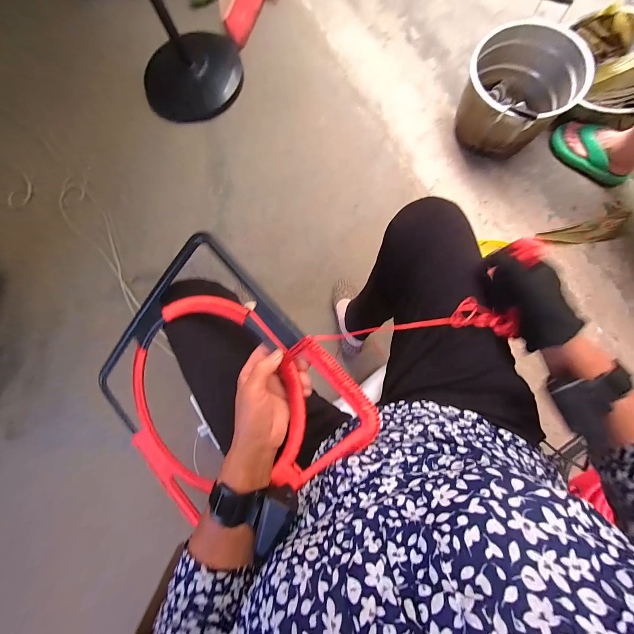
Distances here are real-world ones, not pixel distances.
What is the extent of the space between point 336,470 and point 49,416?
1.528 metres

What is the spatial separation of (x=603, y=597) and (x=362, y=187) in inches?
40.67

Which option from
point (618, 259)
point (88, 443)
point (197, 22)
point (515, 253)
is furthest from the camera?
point (88, 443)

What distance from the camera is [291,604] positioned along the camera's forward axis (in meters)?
0.204

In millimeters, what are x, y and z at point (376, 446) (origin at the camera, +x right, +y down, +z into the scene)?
(67, 146, 303)

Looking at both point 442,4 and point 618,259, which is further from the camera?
point 442,4

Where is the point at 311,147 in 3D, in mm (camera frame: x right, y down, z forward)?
(-21, -646, 1025)

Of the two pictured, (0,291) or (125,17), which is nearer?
(0,291)

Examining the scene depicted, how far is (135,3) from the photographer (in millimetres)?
1578

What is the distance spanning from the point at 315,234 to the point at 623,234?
98.9cm

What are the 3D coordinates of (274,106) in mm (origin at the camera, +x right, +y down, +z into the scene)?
(-165, -813, 1042)

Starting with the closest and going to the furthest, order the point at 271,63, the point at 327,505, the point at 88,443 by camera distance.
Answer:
the point at 327,505 → the point at 271,63 → the point at 88,443

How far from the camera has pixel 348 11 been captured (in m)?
1.082

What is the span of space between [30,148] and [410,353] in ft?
5.248

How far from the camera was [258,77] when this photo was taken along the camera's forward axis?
105.5cm

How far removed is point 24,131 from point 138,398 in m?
1.399

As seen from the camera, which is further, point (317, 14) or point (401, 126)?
point (317, 14)

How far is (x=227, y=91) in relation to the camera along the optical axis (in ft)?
3.612

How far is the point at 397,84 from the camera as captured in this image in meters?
1.021

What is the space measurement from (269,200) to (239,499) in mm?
944

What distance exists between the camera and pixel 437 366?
1.224 ft

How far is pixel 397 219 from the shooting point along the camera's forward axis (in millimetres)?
447

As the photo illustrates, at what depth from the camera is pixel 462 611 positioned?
15.6cm
